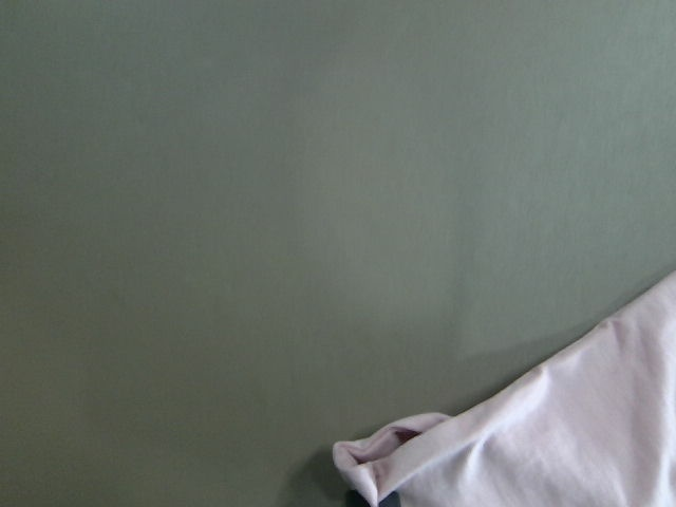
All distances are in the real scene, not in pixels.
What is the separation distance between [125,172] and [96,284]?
0.046m

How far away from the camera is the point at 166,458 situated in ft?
0.612

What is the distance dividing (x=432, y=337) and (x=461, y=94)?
0.327 feet

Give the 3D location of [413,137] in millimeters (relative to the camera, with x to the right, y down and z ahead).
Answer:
(30, -48, 199)

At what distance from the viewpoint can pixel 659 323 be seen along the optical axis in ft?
0.626

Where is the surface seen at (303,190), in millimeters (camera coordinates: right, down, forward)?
(-14, -26, 196)

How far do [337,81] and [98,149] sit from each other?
0.333 ft

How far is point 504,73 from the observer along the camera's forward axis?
20.3cm

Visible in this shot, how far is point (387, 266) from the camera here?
19.3 cm

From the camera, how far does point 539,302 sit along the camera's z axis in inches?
7.64

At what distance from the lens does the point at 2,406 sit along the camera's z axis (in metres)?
0.185

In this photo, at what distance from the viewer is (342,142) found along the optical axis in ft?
0.651

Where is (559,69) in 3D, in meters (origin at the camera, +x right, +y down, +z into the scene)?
(0.092, -0.078, 0.204)

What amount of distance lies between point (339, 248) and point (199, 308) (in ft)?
0.195

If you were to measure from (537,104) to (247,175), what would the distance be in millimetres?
122

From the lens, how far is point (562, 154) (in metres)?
0.199

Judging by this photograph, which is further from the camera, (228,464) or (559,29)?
(559,29)

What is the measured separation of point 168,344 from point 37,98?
11.6cm

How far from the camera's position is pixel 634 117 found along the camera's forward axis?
0.202 m

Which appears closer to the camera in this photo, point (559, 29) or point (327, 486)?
point (327, 486)
